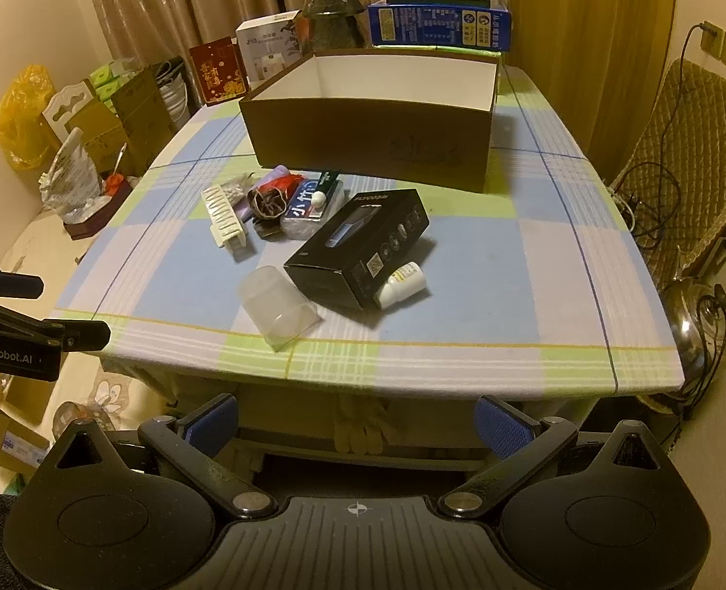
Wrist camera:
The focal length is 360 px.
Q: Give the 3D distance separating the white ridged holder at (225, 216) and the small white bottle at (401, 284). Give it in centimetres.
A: 22.0 cm.
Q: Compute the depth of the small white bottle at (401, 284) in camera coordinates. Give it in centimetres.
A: 32.1 cm.
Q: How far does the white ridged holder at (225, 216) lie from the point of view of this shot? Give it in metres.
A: 0.389 m.
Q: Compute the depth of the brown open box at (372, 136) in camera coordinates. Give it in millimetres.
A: 421 mm.
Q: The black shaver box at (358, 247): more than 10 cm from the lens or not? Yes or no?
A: Yes.
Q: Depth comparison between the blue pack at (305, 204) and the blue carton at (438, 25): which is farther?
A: The blue carton.
